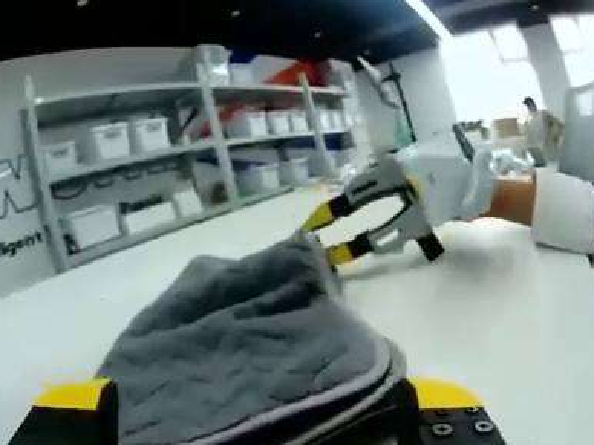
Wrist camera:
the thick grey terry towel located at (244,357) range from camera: 17 cm
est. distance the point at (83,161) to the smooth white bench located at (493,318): 263 cm
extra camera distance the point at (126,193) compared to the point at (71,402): 260 cm
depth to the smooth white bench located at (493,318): 19 cm
